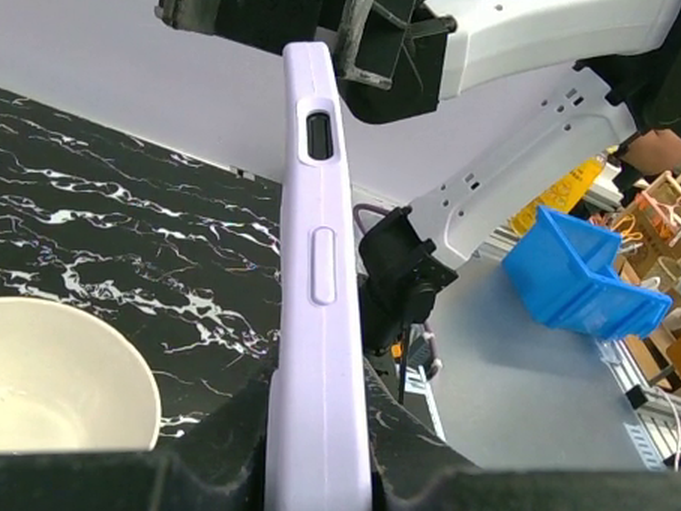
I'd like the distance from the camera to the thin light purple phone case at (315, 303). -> It's roughly 8.7 cm from the lens.
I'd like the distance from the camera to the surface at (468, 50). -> It's roughly 36.4 cm from the lens.
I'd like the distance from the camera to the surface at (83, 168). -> It's roughly 61.3 cm from the lens.
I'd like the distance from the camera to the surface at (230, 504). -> It's roughly 5.0 cm from the lens.
